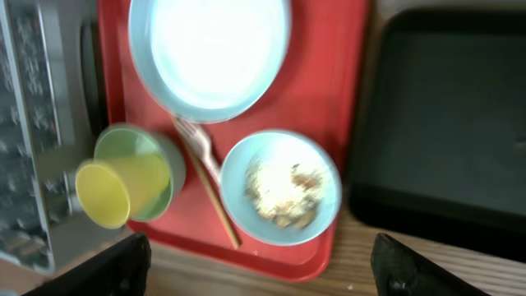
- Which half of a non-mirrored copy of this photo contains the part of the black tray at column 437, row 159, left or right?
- Right
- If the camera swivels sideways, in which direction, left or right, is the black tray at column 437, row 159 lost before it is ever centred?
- Left
